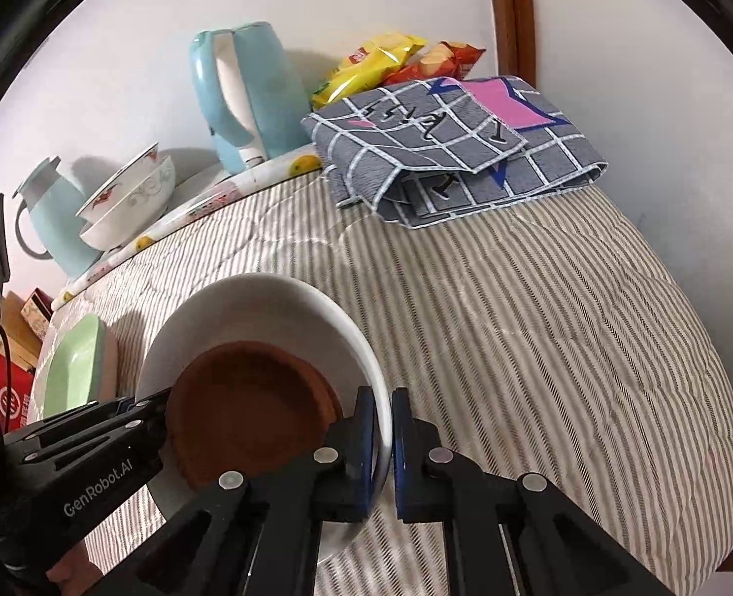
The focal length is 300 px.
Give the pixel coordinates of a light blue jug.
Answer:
(51,219)

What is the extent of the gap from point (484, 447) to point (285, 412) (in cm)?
10.2

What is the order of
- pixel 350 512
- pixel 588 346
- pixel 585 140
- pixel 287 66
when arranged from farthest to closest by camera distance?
pixel 287 66
pixel 585 140
pixel 588 346
pixel 350 512

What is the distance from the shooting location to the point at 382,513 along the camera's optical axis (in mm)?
126

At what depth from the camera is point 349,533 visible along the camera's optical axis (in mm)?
80

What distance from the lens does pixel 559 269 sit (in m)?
0.19

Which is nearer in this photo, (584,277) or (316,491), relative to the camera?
(316,491)

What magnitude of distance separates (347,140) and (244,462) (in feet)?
0.78

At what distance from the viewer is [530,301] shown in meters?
0.18

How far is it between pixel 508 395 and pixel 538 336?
0.04 m

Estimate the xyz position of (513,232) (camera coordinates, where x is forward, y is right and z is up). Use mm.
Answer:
(218, 116, 54)

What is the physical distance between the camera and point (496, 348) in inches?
6.59

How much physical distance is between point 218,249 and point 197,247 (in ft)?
0.13

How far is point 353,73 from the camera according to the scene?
0.33m

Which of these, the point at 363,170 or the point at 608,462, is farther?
the point at 363,170

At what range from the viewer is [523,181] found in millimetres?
237

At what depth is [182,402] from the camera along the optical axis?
0.343ft

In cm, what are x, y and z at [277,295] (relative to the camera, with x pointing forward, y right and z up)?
(12.5, -3.8, 0.1)
